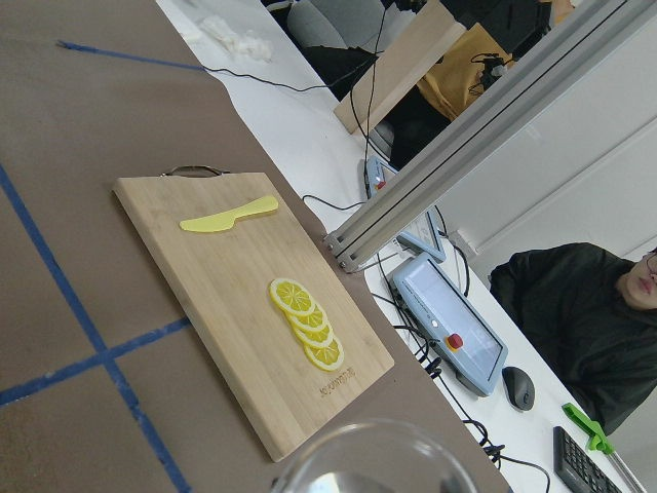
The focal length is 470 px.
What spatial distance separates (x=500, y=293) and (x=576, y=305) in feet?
0.784

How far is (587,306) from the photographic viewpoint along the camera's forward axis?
1467 mm

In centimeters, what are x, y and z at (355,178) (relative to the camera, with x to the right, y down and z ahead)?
(6.6, -16.8, 119.6)

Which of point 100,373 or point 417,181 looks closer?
point 100,373

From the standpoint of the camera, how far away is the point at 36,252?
411mm

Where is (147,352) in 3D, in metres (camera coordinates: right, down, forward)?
(-0.162, 0.096, 0.422)

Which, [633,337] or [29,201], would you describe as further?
[633,337]

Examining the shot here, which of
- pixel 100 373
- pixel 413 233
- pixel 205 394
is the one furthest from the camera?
pixel 413 233

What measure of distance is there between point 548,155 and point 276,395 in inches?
86.50

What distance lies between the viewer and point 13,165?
449 mm

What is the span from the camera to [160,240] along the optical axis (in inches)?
19.20

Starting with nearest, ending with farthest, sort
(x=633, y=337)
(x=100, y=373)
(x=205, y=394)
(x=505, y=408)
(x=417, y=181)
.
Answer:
1. (x=100, y=373)
2. (x=205, y=394)
3. (x=417, y=181)
4. (x=505, y=408)
5. (x=633, y=337)

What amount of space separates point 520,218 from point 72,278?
7.596ft

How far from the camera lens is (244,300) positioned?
51.4 centimetres

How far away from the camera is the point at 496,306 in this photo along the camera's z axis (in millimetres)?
1278

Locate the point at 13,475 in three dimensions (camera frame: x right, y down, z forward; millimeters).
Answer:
(-206, 150, 308)

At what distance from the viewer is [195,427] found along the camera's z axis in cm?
41.0

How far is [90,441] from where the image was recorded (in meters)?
0.351

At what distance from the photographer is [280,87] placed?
1231 millimetres

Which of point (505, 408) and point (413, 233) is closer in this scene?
point (505, 408)

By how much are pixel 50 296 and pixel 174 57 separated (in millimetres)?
504

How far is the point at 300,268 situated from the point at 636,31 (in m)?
0.443

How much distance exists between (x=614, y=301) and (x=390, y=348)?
3.558ft
